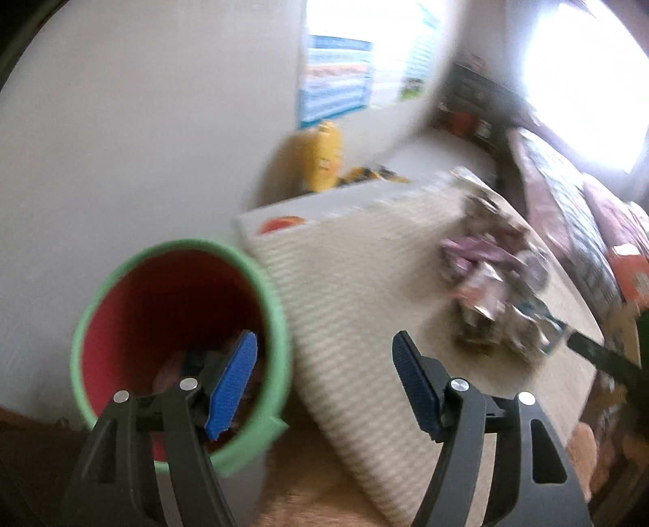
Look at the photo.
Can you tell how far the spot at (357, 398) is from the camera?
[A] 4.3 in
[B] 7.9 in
[B]
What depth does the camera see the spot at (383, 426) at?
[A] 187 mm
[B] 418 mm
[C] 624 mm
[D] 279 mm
[A]
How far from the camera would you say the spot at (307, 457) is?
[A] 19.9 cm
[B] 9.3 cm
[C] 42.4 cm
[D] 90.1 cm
[A]
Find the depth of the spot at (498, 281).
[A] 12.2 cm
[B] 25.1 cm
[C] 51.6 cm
[B]
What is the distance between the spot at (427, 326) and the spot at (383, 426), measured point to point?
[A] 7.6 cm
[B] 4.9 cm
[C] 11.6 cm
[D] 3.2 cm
[C]
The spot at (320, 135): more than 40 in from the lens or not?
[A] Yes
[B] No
[B]
